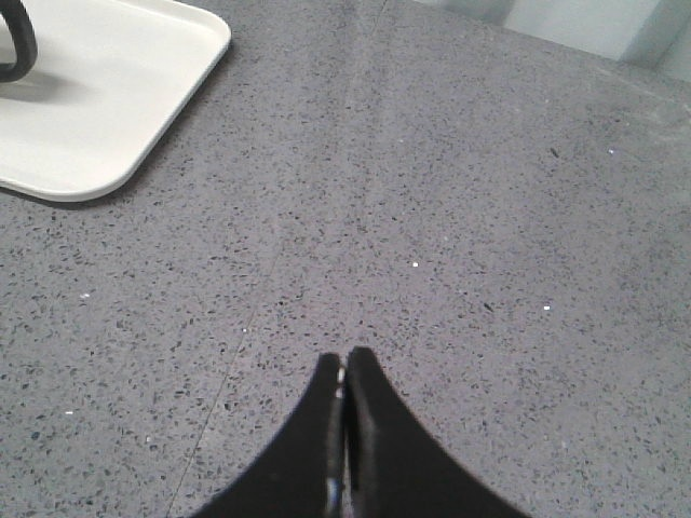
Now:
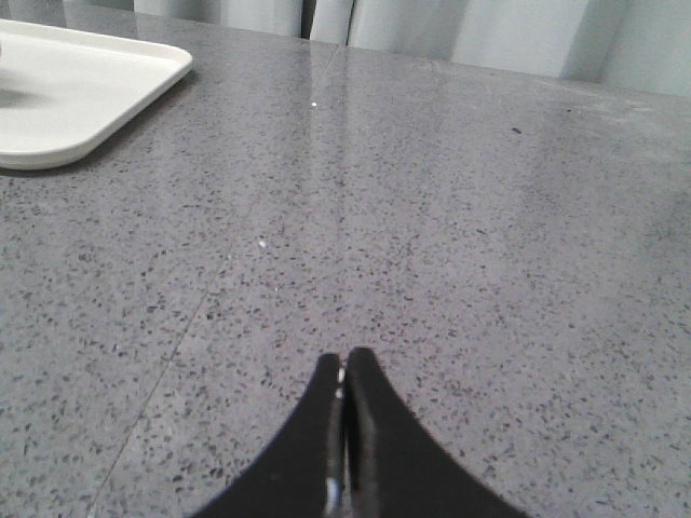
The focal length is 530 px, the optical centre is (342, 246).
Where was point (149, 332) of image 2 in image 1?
[175, 424]
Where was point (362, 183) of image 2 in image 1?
[384, 231]
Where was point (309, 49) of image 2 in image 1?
[356, 2]
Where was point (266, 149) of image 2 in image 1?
[295, 174]
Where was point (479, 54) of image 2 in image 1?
[541, 18]
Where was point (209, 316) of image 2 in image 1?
[227, 407]
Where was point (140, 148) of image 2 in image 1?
[174, 169]
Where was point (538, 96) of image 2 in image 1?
[589, 94]
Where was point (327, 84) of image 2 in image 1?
[368, 67]
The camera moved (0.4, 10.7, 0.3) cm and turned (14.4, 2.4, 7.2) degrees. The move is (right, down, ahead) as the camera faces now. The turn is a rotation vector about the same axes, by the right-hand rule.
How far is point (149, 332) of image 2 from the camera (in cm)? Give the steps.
Same point in image 1: (175, 424)
Lens distortion: small
With the camera's turn undone = (175, 424) rotated by (-14.4, -2.4, -7.2) degrees = (162, 619)
Shift in y = 619 - 332 = 287 px
Pixels from centre = 619 - 246 = 373 px
Depth = (focal length × move down - pixels from centre × move ahead) / shift = (530 × 10.7 - 373 × 0.3) / 287 = (5671 - 111.9) / 287 = 5559.1 / 287 = 19.4 cm
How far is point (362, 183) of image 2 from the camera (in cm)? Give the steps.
Same point in image 1: (384, 231)
Lens distortion: small
With the camera's turn undone = (384, 231) rotated by (-14.4, -2.4, -7.2) degrees = (369, 362)
Shift in y = 362 - 183 = 179 px
Pixels from centre = 362 - 246 = 116 px
Depth = (focal length × move down - pixels from centre × move ahead) / shift = (530 × 10.7 - 116 × 0.3) / 179 = (5671 - 34.8) / 179 = 5636.2 / 179 = 31.5 cm
